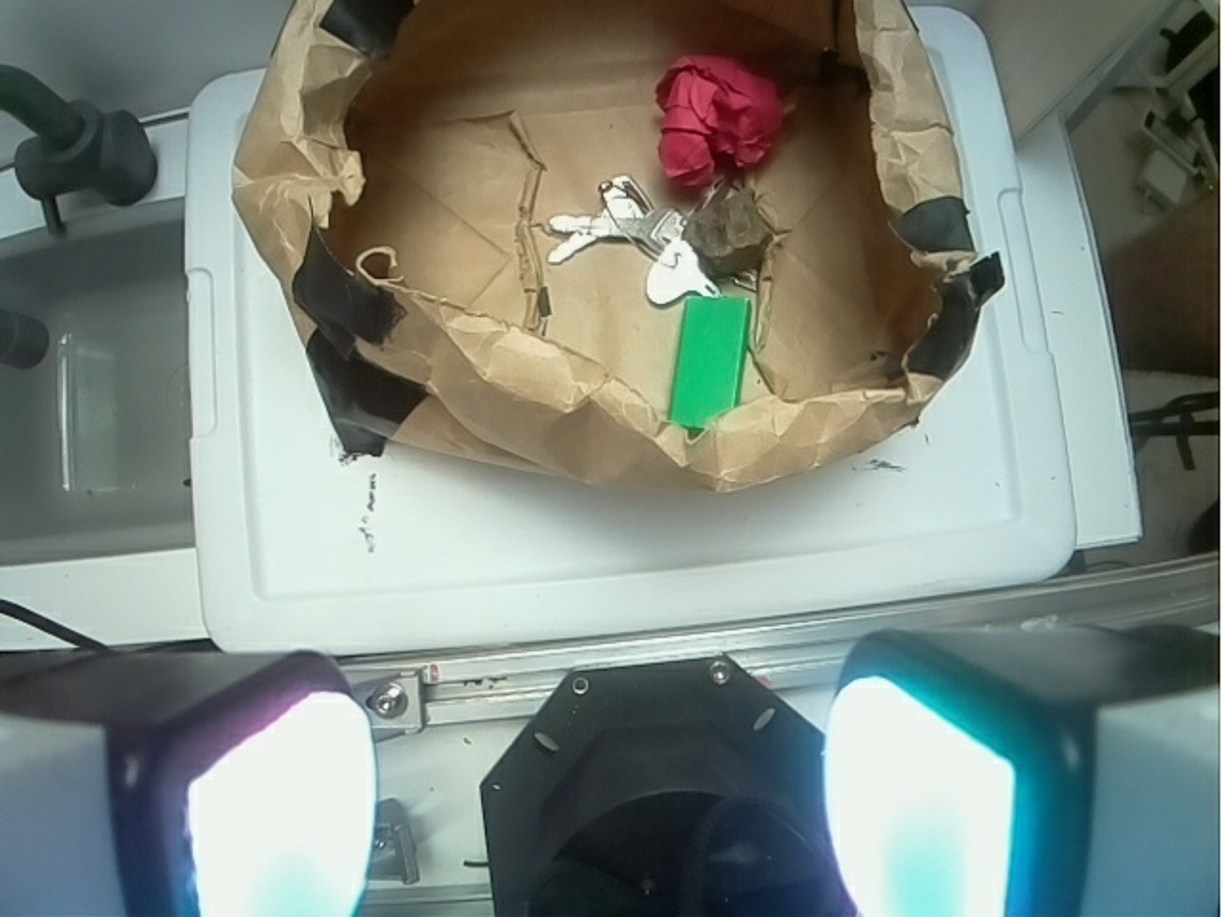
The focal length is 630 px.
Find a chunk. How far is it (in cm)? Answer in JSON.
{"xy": [726, 228], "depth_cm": 26.6}
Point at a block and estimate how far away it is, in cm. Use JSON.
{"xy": [709, 360], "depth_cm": 27.7}
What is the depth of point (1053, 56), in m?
0.248
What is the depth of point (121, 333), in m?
0.309
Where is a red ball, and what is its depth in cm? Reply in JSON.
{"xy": [718, 117], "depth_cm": 26.7}
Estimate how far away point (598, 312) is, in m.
0.297
